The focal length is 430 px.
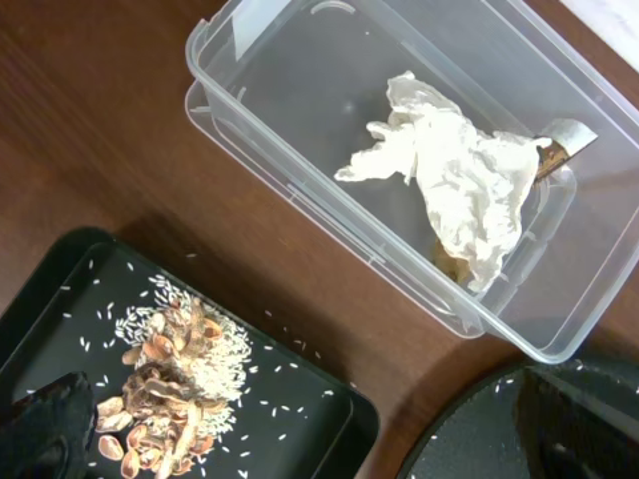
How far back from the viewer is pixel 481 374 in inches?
15.38

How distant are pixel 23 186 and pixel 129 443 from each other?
213 mm

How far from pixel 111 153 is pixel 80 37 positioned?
0.097 metres

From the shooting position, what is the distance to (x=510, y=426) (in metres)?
0.389

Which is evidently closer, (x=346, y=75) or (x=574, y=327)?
(x=574, y=327)

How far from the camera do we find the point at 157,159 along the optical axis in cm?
34.5

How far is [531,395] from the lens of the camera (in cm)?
9.1

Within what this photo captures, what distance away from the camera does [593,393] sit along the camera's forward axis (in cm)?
40.8

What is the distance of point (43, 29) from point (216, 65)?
0.524 ft

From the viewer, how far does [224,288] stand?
1.146ft

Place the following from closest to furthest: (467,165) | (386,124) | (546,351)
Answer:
(546,351) < (467,165) < (386,124)

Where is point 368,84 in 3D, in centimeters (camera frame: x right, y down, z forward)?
(4.2, -13.6, 38.1)

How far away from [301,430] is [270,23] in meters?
0.341

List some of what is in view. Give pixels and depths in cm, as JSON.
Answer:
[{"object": "napkin", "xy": [447, 168], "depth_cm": 33.2}]

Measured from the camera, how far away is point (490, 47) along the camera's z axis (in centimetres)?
34.2

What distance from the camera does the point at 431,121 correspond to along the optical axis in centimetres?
33.4

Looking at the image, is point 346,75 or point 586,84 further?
point 346,75

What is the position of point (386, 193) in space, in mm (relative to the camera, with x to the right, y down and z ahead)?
(58, -40, 380)
